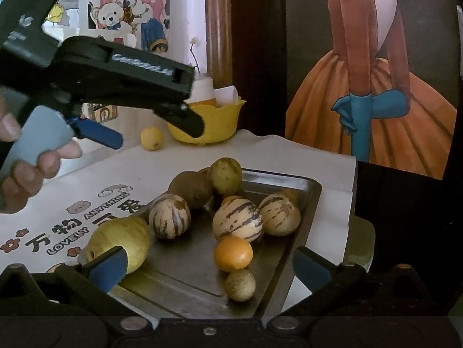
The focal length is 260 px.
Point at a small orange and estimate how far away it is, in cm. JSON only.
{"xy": [233, 251], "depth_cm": 22.5}
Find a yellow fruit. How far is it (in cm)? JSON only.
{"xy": [150, 136], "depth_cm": 56.5}
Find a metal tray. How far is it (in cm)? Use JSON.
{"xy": [179, 281], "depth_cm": 23.1}
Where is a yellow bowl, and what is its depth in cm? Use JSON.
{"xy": [221, 120], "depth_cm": 55.7}
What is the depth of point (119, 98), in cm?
14.9
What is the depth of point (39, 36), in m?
0.10
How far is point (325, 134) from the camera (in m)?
0.78
